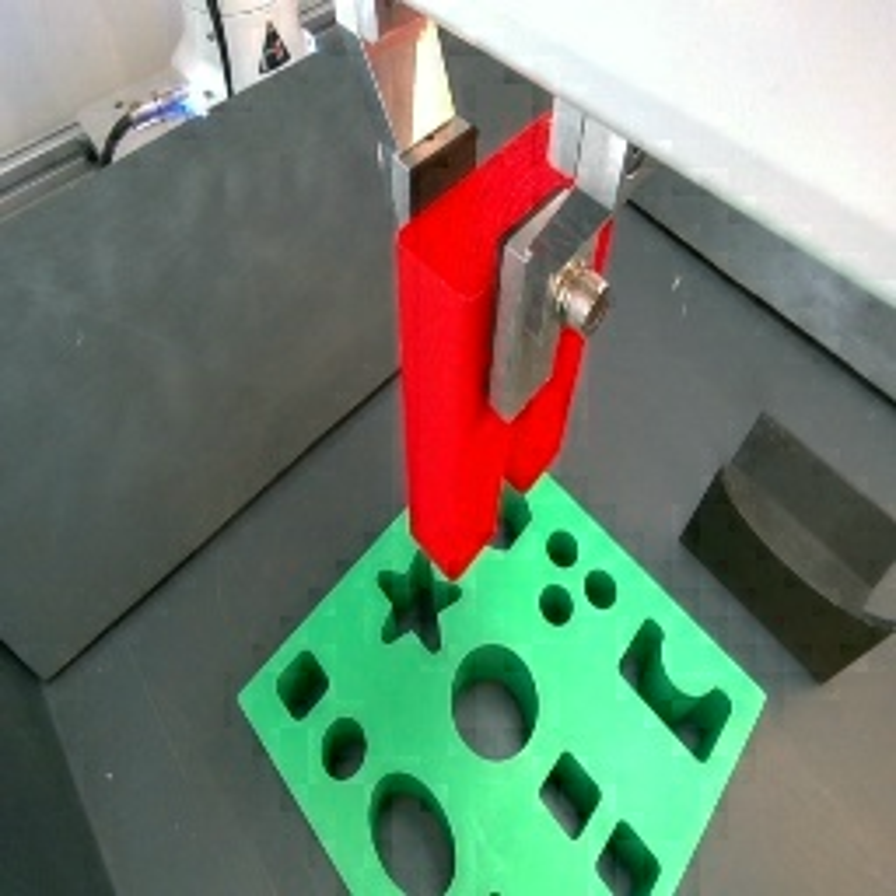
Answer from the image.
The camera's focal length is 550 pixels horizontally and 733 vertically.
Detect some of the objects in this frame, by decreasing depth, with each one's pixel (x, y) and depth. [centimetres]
1. black curved block: [806, 551]; 38.8 cm
2. green shape sorting board: [635, 719]; 32.4 cm

